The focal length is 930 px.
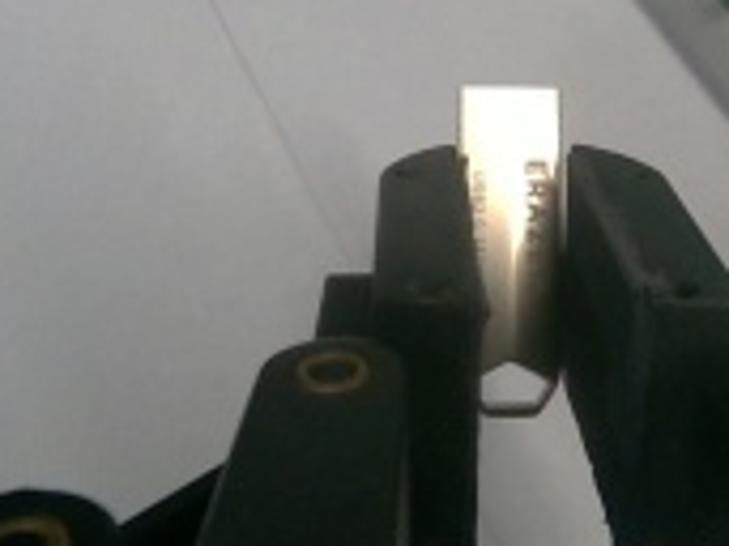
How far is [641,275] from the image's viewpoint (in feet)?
0.248

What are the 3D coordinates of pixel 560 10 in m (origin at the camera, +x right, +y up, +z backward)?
(0.040, 0.054, -0.184)

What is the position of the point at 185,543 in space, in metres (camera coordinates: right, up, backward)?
(-0.013, -0.019, -0.069)

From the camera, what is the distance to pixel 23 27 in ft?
0.679

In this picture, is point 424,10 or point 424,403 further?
point 424,10

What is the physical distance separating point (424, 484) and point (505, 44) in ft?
0.418

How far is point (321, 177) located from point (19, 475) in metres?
0.079

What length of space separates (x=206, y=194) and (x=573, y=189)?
0.109 m

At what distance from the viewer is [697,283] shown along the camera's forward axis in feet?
0.242

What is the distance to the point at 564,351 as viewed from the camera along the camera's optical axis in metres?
0.095

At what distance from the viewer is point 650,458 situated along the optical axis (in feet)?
0.245

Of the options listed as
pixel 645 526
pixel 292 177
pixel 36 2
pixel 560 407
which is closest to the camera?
pixel 645 526

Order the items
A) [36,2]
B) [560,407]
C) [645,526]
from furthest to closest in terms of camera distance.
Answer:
[36,2] → [560,407] → [645,526]

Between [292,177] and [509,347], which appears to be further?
[292,177]

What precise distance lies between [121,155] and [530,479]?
104 mm

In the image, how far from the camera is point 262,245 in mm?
183

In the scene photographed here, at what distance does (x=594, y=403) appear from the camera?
0.084 m

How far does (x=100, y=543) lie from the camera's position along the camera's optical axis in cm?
6.1

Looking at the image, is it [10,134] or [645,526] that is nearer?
[645,526]

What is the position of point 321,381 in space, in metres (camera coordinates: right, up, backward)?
(-0.003, -0.008, -0.072)

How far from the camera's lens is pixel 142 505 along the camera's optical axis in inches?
6.85
